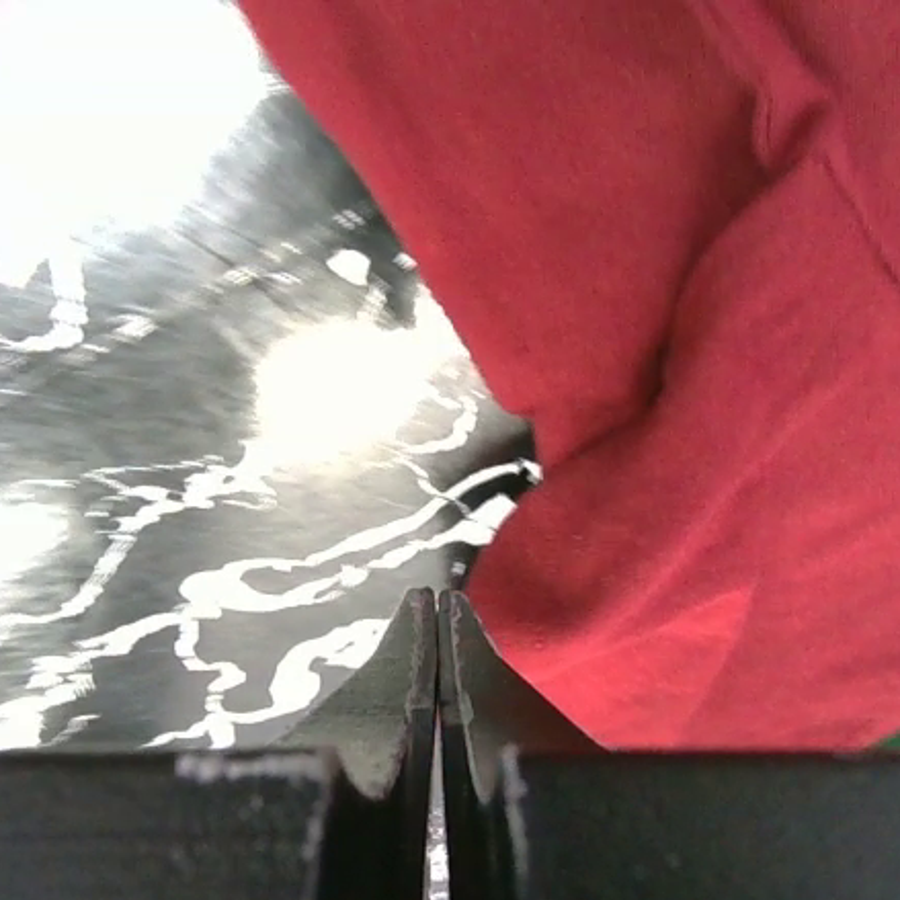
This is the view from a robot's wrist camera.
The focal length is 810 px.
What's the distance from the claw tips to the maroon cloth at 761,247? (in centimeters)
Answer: 9.1 cm
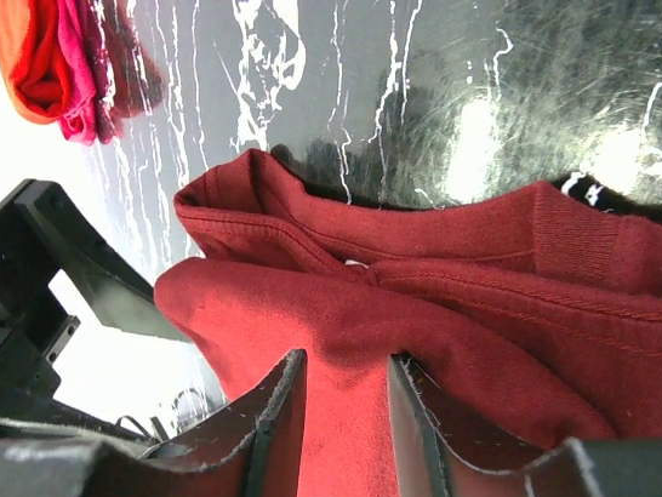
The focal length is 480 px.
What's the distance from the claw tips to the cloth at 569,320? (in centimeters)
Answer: 6.8 cm
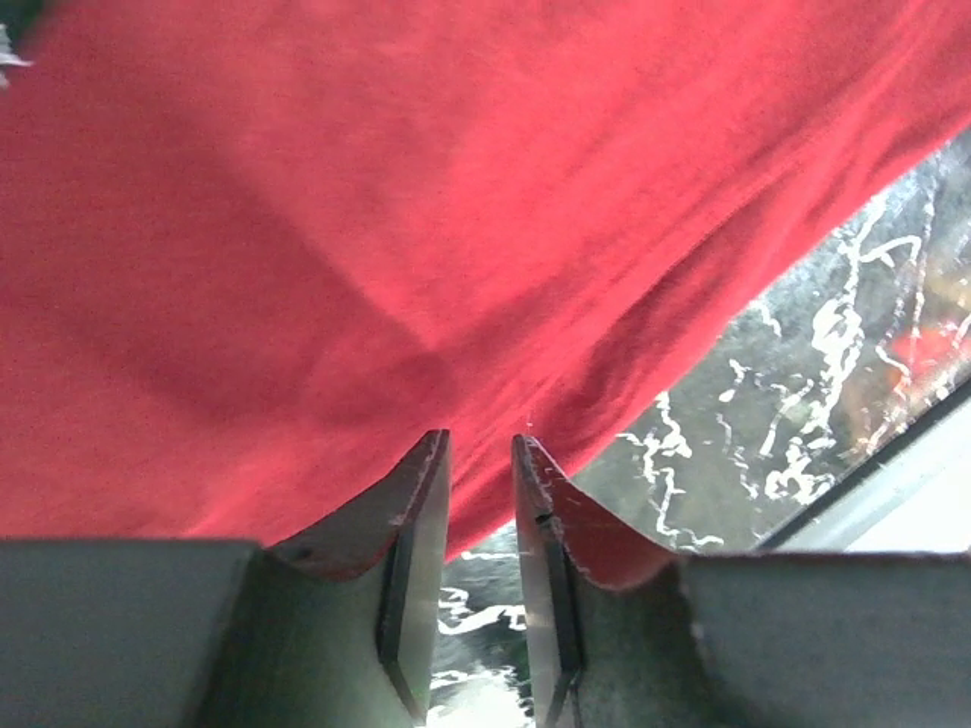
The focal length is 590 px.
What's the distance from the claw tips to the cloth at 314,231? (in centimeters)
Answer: 6.4 cm
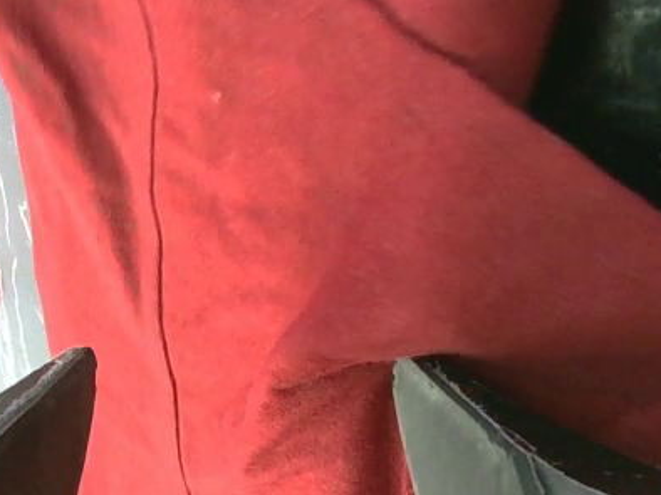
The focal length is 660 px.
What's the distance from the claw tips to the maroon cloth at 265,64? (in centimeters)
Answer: 6.7 cm
